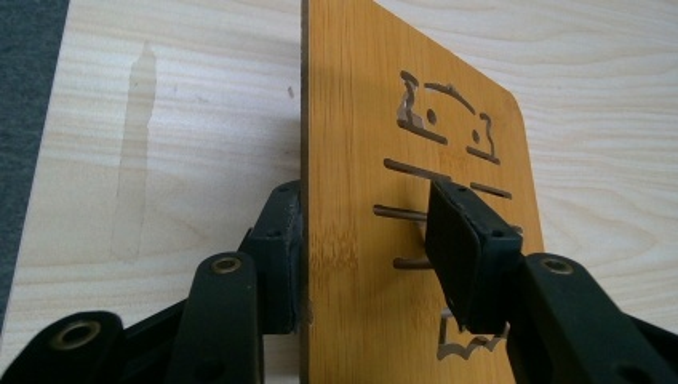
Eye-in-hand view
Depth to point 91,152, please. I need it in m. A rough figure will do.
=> 0.13m.
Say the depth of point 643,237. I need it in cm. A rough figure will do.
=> 19cm.
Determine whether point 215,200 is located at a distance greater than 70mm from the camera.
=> Yep.
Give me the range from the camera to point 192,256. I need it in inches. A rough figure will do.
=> 5in.
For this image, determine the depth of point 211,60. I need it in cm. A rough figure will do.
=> 15cm.
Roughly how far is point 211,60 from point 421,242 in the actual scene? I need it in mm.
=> 116mm.
